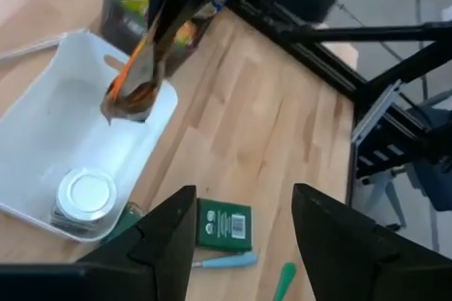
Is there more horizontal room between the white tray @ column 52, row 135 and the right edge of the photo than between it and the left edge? yes
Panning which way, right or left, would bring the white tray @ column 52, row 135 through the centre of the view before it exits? left
